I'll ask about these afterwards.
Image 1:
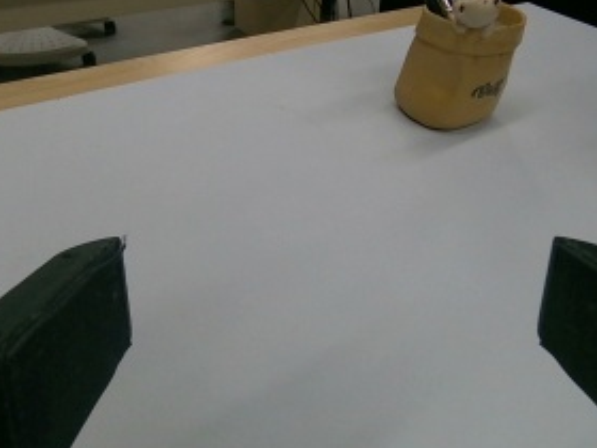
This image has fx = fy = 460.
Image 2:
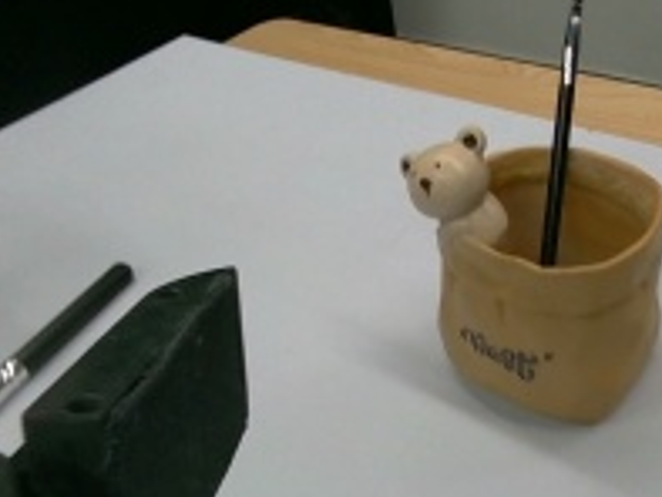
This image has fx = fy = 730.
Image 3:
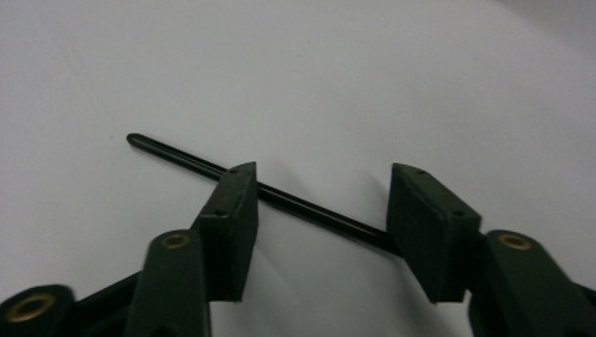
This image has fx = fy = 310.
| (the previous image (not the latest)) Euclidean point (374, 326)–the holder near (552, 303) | 11.6 cm |
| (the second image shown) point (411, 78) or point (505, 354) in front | Point (505, 354) |
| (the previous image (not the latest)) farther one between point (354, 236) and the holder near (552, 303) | Point (354, 236) |
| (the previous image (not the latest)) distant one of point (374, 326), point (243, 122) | Point (243, 122) |
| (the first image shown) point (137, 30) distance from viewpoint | 204.2 cm |
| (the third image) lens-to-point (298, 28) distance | 14.4 cm |
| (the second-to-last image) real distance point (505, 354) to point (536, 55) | 149.2 cm |
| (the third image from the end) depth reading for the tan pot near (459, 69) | 32.9 cm |
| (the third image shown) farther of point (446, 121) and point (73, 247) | Point (446, 121) |
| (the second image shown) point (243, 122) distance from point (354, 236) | 17.0 cm |
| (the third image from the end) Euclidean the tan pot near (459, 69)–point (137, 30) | 204.5 cm |
